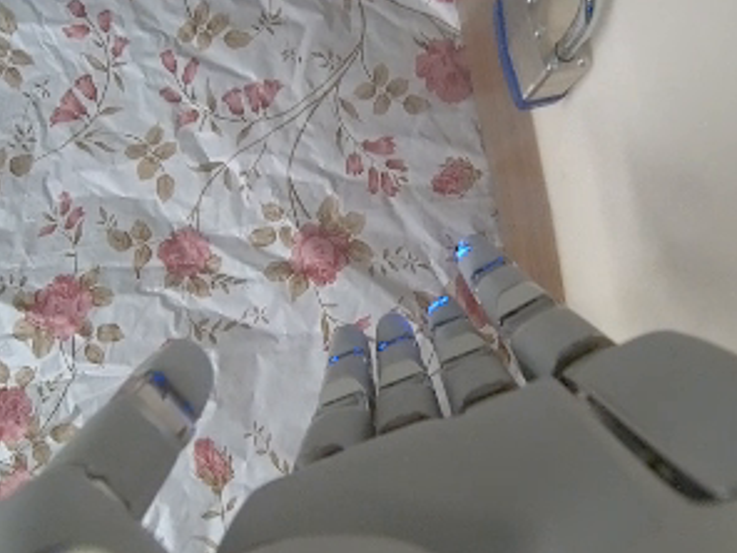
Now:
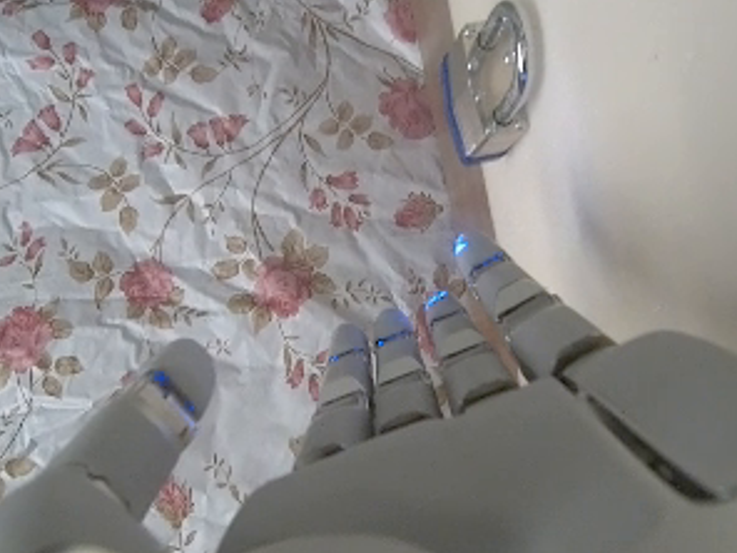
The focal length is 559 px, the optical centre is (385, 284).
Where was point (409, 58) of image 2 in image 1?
[446, 18]
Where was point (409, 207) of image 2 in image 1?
[447, 173]
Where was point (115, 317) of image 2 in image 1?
[154, 285]
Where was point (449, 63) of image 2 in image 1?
[504, 0]
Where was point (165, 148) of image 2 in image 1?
[200, 115]
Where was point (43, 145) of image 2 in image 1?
[80, 115]
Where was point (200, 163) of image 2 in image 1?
[235, 130]
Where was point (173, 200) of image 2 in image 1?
[208, 168]
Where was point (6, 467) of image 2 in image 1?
[51, 432]
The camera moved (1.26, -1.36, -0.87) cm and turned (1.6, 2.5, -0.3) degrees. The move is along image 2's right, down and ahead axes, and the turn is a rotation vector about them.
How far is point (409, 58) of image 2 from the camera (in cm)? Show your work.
In image 1: (446, 18)
Lens distortion: small, but non-square pixels can throw off triangulation
Estimated depth ≈ 56.5 cm
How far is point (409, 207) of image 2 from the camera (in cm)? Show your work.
In image 1: (447, 173)
Lens distortion: small, but non-square pixels can throw off triangulation
Estimated depth ≈ 54.6 cm
